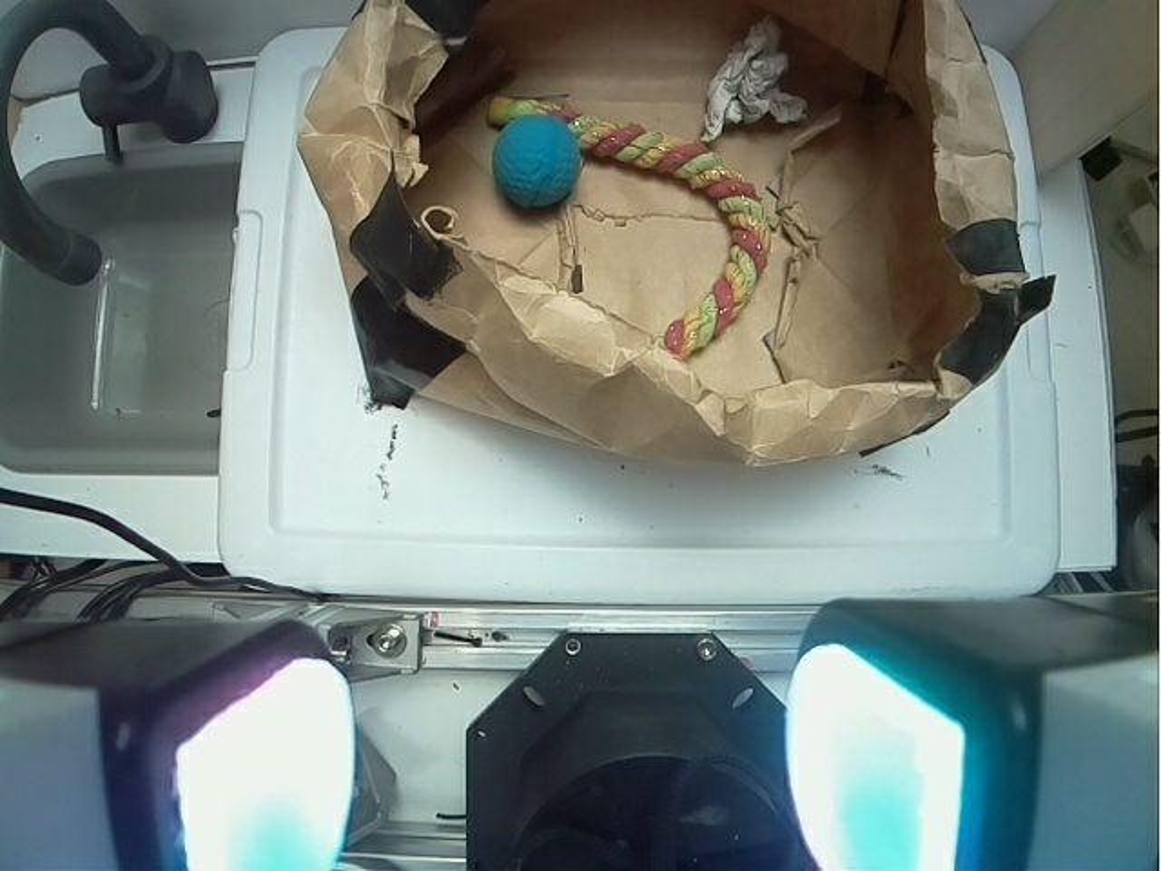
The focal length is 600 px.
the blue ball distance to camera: 276 mm.
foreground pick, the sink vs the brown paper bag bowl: The brown paper bag bowl.
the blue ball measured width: 42 mm.
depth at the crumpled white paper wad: 274 mm.
